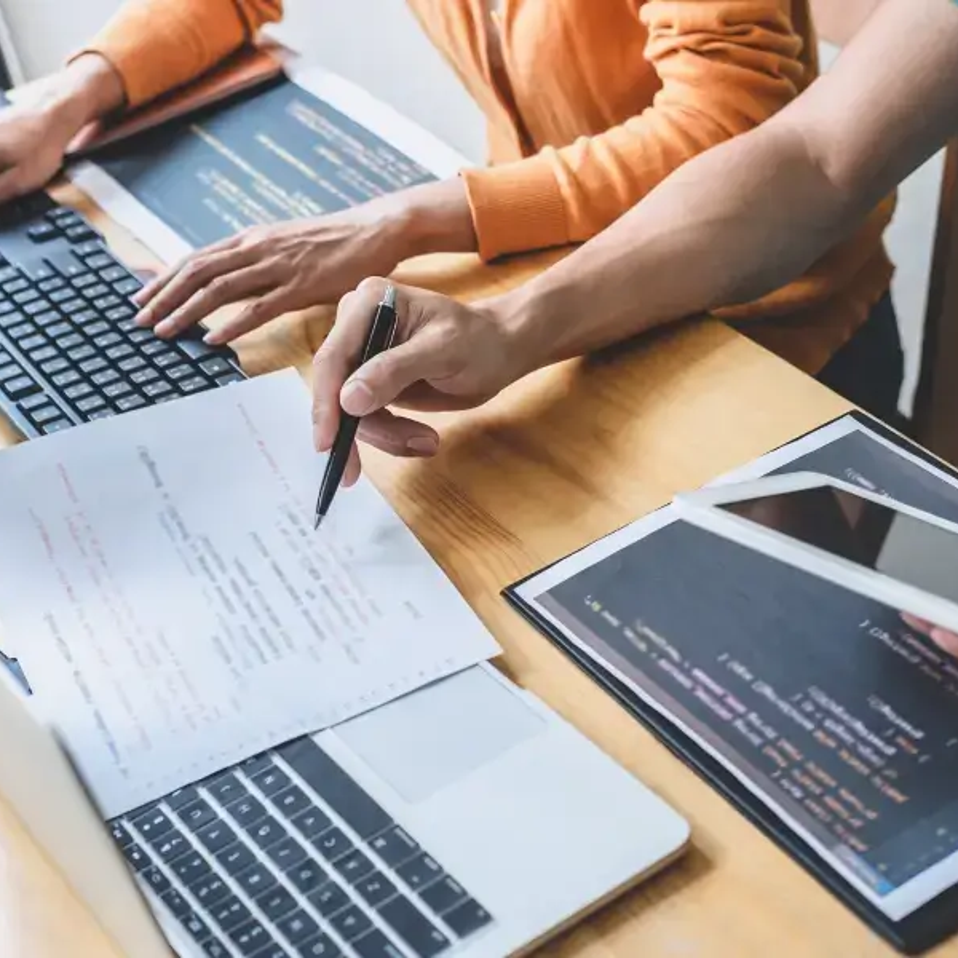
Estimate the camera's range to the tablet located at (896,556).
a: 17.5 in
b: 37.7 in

b

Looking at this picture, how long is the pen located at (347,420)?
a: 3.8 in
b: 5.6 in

b

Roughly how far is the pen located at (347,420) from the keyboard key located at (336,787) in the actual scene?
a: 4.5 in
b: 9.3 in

b

